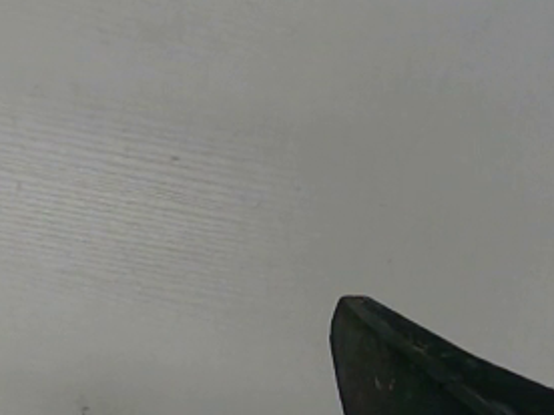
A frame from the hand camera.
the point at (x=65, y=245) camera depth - 0.35 meters
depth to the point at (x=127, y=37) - 0.37 meters
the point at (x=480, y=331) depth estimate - 0.39 meters
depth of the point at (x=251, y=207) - 0.37 meters
